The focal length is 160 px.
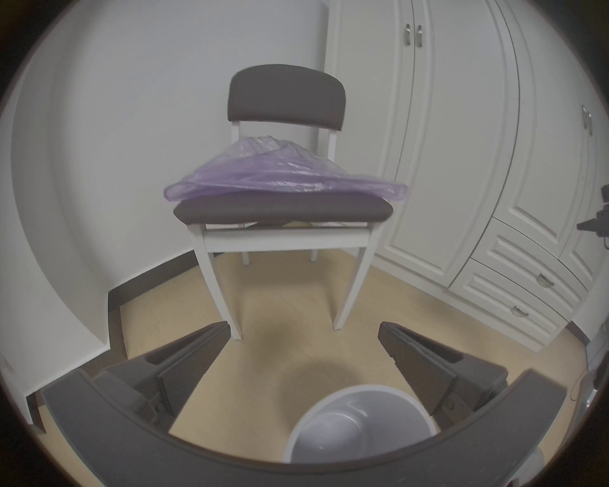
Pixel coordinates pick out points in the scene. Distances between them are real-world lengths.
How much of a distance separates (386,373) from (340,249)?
2.142 feet

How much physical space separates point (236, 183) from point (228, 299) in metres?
0.51

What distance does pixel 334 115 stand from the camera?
1.502ft

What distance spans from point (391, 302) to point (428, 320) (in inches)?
7.15

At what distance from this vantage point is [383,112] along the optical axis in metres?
0.49

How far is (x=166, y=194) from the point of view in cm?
20.7

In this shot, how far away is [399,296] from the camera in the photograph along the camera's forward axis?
0.65 meters

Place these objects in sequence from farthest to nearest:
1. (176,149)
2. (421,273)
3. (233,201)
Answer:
(421,273) > (176,149) > (233,201)

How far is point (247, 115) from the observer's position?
1.366 feet

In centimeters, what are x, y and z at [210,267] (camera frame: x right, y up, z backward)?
(-18.0, -4.5, -28.8)

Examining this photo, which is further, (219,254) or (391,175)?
(219,254)

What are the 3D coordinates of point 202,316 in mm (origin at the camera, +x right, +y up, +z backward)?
(-369, -262, -510)

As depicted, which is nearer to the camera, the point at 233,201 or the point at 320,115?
the point at 233,201

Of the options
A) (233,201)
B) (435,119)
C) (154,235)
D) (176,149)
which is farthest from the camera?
(154,235)

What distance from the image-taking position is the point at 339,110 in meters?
0.45

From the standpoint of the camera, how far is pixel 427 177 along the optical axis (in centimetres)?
49.4

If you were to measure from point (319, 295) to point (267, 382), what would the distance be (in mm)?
366

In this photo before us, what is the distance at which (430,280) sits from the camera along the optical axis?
2.069ft

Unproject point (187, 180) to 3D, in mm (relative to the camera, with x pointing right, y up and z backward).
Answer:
(-195, 106, -228)

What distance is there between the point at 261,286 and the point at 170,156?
2.037 ft

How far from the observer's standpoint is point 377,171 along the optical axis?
613 mm

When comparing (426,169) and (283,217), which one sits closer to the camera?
(283,217)

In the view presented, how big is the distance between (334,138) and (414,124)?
306mm
